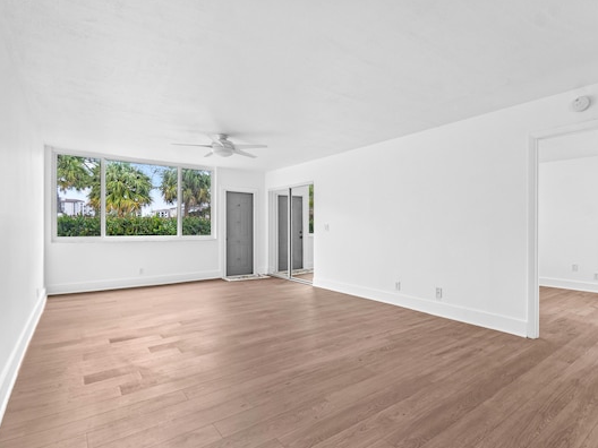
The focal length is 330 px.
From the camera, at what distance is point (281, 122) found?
172 inches

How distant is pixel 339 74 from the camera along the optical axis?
2.97 meters

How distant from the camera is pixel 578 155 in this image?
5639mm

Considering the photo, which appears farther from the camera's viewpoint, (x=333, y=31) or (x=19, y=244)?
(x=19, y=244)

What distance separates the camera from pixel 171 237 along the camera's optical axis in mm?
7189

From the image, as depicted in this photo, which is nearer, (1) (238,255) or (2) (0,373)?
(2) (0,373)

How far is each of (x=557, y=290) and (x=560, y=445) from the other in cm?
542

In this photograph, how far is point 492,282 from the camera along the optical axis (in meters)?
3.70

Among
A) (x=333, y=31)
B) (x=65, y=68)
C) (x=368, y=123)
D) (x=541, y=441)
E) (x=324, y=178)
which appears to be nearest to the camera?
(x=541, y=441)

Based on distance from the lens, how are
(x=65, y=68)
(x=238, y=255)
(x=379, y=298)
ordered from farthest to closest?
(x=238, y=255) > (x=379, y=298) > (x=65, y=68)

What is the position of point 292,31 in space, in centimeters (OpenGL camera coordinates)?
(-4, 136, -233)

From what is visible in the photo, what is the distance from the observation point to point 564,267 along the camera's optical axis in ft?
19.8

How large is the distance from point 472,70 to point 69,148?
21.3ft

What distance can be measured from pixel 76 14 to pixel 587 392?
14.4 feet

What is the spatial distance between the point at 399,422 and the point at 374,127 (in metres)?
3.64

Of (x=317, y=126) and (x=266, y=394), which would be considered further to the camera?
(x=317, y=126)

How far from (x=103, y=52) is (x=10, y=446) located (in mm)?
2697

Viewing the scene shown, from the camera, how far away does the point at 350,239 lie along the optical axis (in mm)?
5839

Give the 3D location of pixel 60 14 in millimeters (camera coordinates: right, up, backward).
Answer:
(-1534, 1360, -2243)

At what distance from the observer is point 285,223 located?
847cm

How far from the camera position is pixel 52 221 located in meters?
5.99

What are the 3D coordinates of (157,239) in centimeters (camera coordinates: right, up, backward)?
(-289, -32, -698)

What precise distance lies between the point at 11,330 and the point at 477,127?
16.7 ft
